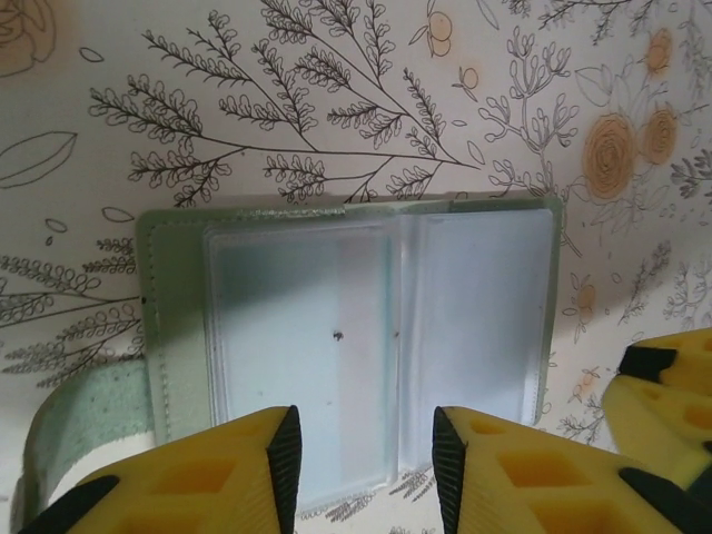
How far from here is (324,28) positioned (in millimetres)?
124

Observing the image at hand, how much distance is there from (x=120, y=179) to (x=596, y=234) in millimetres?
196

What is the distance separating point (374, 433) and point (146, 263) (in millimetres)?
94

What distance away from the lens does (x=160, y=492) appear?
62 millimetres

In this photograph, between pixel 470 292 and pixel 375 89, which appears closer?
pixel 375 89

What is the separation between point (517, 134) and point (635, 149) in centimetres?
8.1

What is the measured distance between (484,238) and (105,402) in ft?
0.425

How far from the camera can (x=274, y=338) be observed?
127mm

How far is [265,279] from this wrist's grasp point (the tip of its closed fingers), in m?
0.052

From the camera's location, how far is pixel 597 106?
0.186m

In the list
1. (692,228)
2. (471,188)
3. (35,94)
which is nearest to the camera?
(35,94)

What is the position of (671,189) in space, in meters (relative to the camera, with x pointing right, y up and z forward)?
(0.165, 0.041, 0.227)

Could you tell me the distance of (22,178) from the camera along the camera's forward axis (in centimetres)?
9.7

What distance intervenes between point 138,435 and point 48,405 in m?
0.023

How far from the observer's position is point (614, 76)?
0.188 m

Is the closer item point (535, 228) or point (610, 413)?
point (610, 413)

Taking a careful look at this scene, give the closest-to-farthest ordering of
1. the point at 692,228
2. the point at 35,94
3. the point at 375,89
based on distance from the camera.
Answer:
the point at 35,94 → the point at 375,89 → the point at 692,228

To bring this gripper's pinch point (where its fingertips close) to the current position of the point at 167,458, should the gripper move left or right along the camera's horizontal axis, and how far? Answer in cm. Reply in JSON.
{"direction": "left", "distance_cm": 3.3}

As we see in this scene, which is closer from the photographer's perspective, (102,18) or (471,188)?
(102,18)

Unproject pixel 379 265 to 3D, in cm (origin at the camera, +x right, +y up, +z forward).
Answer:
(0.6, 0.1, 13.9)

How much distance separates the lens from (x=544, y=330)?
0.642 ft

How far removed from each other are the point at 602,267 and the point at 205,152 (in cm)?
18.8

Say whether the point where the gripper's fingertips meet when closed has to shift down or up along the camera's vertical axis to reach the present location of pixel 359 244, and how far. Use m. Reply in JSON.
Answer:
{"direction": "up", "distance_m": 0.042}

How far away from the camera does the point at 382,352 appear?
0.480ft

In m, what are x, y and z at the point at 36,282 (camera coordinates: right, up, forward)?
(-0.077, -0.003, 0.102)

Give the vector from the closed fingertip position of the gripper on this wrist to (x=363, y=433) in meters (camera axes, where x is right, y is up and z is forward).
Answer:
(-0.001, -0.023, 0.055)

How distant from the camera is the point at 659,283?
238mm
